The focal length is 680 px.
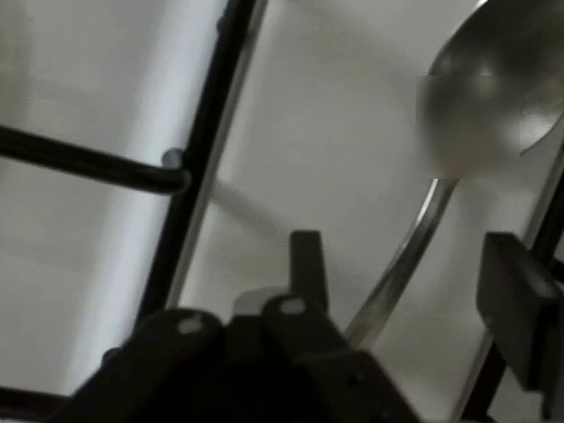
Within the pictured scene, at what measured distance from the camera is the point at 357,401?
0.304 ft

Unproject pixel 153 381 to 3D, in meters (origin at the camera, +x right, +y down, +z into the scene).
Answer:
(-0.020, 0.026, 0.103)

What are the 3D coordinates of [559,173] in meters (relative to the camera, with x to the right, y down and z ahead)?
(0.085, -0.012, 0.207)

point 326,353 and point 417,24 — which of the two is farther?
point 417,24

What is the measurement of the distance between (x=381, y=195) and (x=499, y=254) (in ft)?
0.139

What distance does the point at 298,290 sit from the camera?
0.435ft

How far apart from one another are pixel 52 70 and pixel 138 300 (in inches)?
2.66

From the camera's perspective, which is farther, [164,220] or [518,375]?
[164,220]

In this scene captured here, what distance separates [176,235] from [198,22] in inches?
2.24

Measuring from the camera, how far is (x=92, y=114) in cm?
18.6

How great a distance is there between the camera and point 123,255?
19.6 cm

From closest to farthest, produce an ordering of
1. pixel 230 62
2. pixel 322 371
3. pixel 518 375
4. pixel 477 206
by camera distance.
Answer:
1. pixel 322 371
2. pixel 518 375
3. pixel 230 62
4. pixel 477 206

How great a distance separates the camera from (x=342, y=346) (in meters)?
0.113

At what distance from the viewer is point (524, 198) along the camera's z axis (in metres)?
0.200

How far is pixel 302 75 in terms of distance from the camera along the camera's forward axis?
17.4cm

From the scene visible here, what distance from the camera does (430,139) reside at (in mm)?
182

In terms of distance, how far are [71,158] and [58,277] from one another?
0.070 metres

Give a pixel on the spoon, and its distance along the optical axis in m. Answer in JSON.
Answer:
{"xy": [539, 35], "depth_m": 0.168}
